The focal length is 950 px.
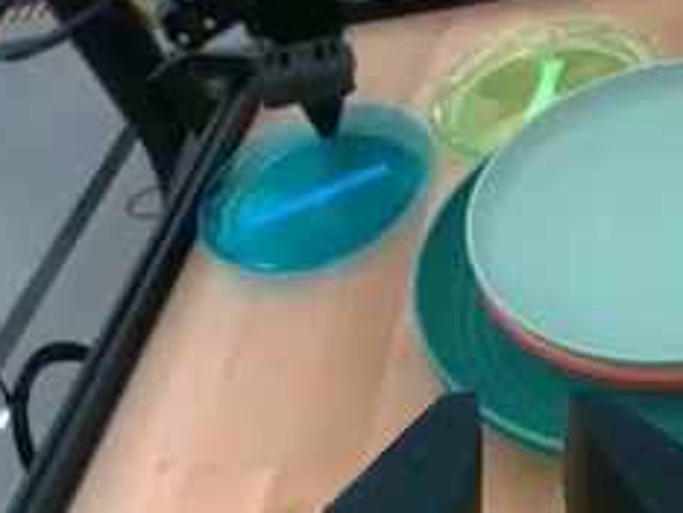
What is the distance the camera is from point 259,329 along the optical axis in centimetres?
56.3

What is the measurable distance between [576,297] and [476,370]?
5.6 centimetres

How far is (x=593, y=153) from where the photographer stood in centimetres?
48.4

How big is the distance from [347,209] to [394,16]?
23.9cm

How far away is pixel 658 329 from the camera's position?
1.289 feet

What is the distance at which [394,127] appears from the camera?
0.652m

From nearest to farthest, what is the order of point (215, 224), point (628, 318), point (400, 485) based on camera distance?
point (400, 485), point (628, 318), point (215, 224)

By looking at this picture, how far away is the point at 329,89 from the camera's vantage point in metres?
0.565

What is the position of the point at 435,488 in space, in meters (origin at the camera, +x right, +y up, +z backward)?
(0.008, -0.019, -0.078)

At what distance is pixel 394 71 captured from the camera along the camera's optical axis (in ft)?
2.371

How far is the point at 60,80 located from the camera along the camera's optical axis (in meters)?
3.216

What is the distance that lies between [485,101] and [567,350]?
11.61 inches

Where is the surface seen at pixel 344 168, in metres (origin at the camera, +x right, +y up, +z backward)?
(0.004, 0.059, -0.643)

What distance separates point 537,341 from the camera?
406mm

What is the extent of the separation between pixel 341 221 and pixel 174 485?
0.649ft

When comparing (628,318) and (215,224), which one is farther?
(215,224)

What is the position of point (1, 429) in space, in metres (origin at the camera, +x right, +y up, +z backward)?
(-0.708, -0.366, -2.063)

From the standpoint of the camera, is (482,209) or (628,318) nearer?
(628,318)

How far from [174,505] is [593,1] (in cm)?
47.1

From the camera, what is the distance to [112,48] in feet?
5.665

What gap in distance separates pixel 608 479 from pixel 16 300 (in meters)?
2.437

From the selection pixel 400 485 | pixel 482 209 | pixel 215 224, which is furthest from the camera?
pixel 215 224

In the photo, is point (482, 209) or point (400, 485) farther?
point (482, 209)
